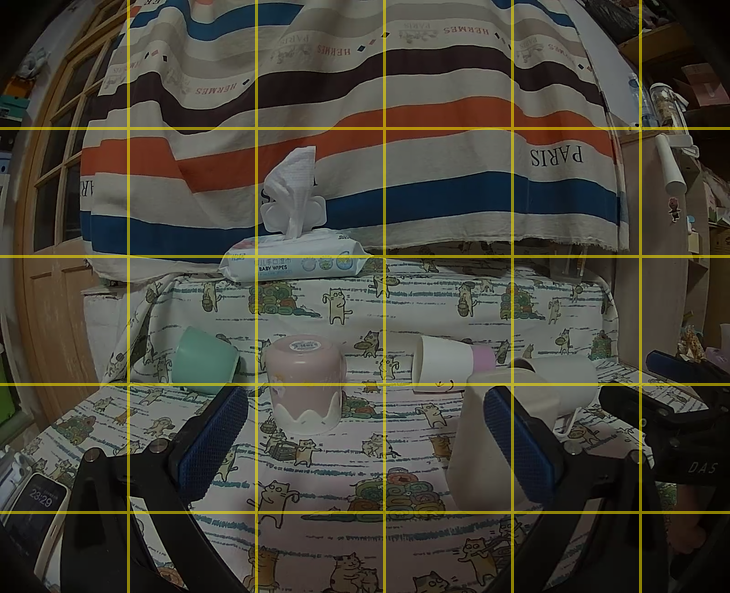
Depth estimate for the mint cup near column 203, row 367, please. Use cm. 32.8 cm
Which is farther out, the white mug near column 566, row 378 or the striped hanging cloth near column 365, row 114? The striped hanging cloth
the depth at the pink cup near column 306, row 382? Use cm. 26.2 cm
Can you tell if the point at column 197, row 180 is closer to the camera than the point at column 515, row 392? No
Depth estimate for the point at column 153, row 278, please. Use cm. 35.2 cm
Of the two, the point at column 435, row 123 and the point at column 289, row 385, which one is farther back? The point at column 435, row 123
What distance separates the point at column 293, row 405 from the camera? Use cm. 26.5 cm
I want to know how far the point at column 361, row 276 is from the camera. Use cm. 41.1 cm
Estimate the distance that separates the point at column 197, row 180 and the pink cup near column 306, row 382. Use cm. 36.0 cm
